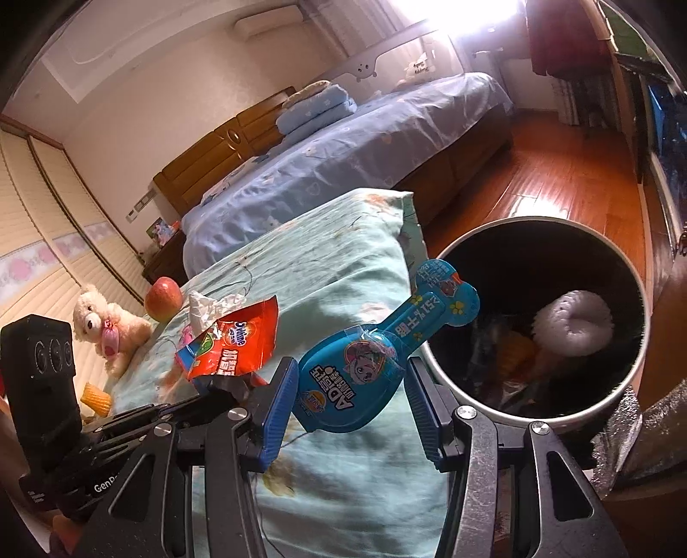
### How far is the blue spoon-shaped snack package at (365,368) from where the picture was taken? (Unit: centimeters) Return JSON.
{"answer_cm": 11.1}

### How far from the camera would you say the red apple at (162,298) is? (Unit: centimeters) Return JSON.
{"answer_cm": 42.1}

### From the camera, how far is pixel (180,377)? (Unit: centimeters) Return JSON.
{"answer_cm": 28.2}

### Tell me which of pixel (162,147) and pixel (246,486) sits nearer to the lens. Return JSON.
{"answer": "pixel (246,486)"}

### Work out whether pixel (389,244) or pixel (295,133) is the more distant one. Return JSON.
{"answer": "pixel (295,133)"}

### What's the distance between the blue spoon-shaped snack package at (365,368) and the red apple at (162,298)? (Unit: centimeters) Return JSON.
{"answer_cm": 48.4}

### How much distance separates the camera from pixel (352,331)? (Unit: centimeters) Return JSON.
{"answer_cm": 11.7}

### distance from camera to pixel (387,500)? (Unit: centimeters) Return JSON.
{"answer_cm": 10.4}

